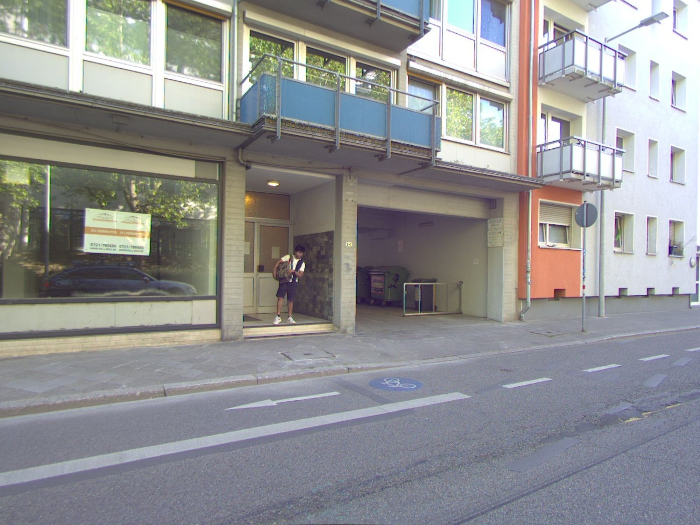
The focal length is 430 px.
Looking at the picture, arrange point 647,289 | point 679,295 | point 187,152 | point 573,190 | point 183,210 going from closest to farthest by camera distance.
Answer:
point 187,152, point 183,210, point 573,190, point 647,289, point 679,295

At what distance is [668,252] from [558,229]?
608 centimetres

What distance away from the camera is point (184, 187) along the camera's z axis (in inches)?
350

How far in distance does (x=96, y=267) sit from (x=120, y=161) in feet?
46.1

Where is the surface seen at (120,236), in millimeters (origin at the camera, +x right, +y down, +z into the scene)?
(-3954, -425, 7338)

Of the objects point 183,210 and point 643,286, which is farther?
point 643,286

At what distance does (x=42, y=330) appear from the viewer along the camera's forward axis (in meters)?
6.68

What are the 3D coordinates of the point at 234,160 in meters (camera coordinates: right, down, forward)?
(-2.21, -1.87, 8.19)

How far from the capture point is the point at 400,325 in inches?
405

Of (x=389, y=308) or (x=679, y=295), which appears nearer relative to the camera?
(x=389, y=308)

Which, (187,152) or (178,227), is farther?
(178,227)

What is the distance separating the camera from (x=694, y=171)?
720 inches

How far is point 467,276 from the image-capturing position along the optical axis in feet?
44.0

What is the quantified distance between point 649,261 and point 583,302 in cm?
408

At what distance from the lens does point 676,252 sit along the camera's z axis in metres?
17.3

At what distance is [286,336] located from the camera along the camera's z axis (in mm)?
8572

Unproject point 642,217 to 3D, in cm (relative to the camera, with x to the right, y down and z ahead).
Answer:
(1067, -159, 1604)

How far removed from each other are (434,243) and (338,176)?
6.24m

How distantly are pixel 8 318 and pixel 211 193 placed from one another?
3907mm

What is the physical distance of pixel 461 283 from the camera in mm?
13639

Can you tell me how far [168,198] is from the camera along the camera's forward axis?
10.6 metres

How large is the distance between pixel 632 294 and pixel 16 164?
18.3 metres

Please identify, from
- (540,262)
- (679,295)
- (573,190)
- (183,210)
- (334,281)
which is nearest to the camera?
(334,281)
